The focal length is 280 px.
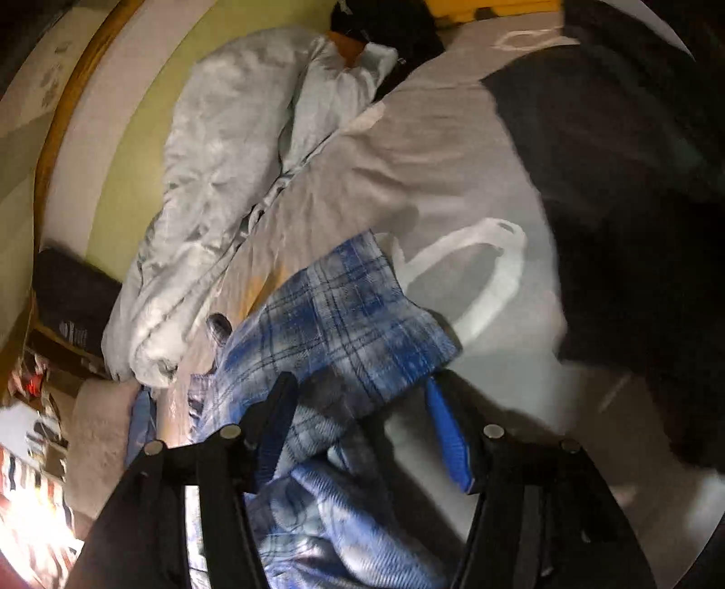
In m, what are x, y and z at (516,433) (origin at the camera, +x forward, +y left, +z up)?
(0.081, -0.057, -0.046)

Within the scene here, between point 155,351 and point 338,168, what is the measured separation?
673 mm

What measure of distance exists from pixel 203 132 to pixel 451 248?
20.25 inches

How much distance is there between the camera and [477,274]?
0.397ft

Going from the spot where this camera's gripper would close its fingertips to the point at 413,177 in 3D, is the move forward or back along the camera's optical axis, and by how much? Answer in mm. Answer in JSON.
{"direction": "forward", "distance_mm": 63}

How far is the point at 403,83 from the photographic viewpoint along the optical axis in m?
0.31

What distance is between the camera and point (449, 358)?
0.373 feet

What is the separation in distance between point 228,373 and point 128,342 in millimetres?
832

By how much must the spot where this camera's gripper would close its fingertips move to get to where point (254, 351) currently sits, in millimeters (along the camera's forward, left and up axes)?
(23, 63, 10)

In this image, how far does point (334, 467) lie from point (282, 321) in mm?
89

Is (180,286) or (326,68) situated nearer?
(326,68)

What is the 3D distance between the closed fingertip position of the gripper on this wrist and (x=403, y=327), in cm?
3.3

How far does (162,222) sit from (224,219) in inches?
9.69

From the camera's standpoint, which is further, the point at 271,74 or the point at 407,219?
the point at 271,74

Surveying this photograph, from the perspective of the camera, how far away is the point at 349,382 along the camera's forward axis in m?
0.13

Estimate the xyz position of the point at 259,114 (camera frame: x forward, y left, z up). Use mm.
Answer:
(366, 170, 324)

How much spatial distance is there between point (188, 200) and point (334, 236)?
47.1cm

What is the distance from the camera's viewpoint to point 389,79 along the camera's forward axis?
0.34 meters

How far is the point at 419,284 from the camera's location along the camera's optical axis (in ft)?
0.48

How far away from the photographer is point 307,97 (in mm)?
364

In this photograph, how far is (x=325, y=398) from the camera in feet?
0.41

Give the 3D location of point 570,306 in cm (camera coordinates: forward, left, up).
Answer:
(8.2, -7.8, 0.0)

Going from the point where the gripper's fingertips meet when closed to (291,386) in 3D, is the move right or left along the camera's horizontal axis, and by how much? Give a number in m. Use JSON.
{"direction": "left", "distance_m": 0.030}

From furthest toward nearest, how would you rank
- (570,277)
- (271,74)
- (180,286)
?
1. (180,286)
2. (271,74)
3. (570,277)

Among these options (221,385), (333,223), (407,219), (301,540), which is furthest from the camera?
(333,223)

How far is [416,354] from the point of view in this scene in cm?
11.9
